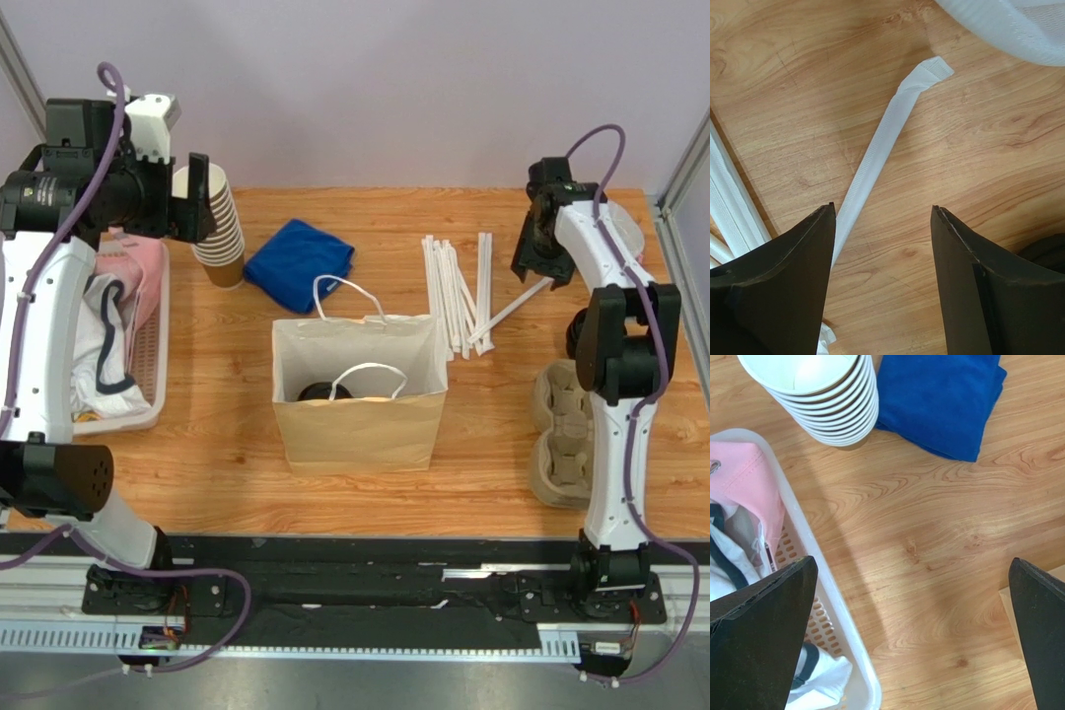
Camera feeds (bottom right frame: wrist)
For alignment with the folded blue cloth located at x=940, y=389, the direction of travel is right.
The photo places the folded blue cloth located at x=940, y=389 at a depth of 45.0 centimeters.
